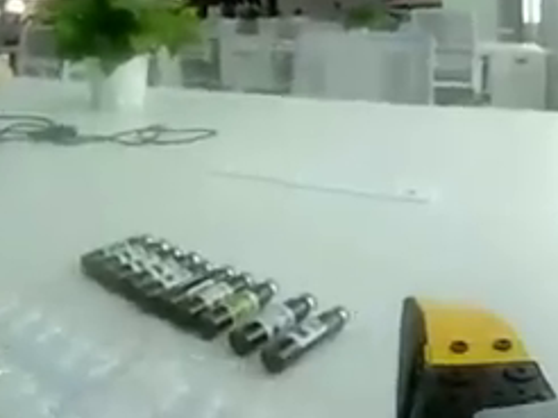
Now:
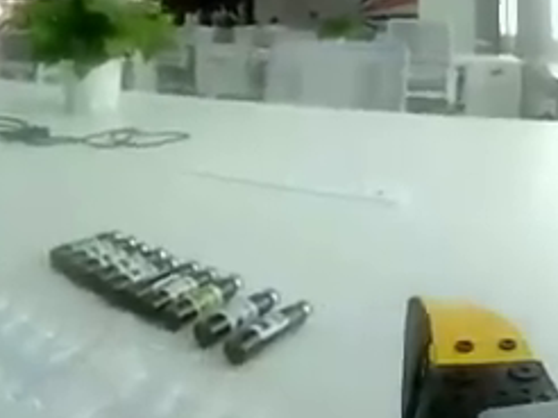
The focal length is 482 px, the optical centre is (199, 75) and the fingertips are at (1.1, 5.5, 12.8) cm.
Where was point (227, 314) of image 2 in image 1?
[264, 322]
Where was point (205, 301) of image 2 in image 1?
[240, 307]
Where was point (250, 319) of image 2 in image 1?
[287, 326]
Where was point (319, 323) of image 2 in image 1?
[356, 329]
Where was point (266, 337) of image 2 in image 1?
[304, 345]
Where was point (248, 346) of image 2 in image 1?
[286, 354]
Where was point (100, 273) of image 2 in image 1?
[133, 279]
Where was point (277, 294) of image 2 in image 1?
[314, 299]
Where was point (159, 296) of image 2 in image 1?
[195, 303]
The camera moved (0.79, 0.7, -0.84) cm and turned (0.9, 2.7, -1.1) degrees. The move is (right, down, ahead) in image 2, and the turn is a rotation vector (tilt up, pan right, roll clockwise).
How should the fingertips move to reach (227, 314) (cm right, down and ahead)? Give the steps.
In image 1: (264, 322)
Lens distortion: too large to triangulate
Depth ≈ 28.5 cm
Right of the camera ≈ 1.9 cm
Down from the camera ≈ 15.5 cm
Offset = (right, down, depth) - fingertips = (1.9, 15.5, 28.5) - (1.1, 5.5, 12.8) = (0.8, 10.0, 15.7) cm
Between the fingers? no
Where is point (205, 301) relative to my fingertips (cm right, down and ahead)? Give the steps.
In image 1: (240, 307)
Lens distortion: too large to triangulate
Depth ≈ 30.4 cm
Right of the camera ≈ 0.4 cm
Down from the camera ≈ 15.4 cm
Offset = (right, down, depth) - fingertips = (0.4, 15.4, 30.4) - (1.1, 5.5, 12.8) = (-0.7, 9.9, 17.6) cm
Between the fingers? no
